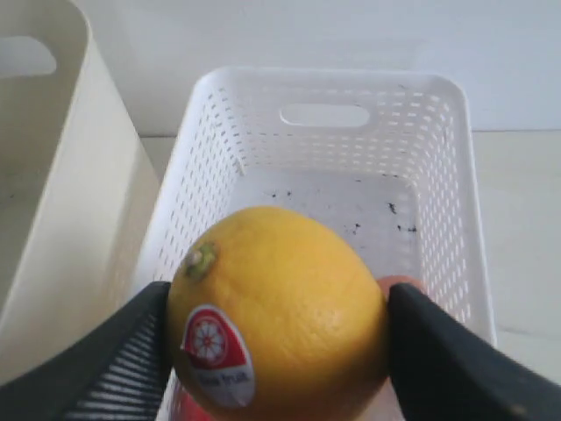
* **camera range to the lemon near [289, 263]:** 9.6 cm
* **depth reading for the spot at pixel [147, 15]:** 25.1 cm
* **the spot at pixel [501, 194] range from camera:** 28.6 cm
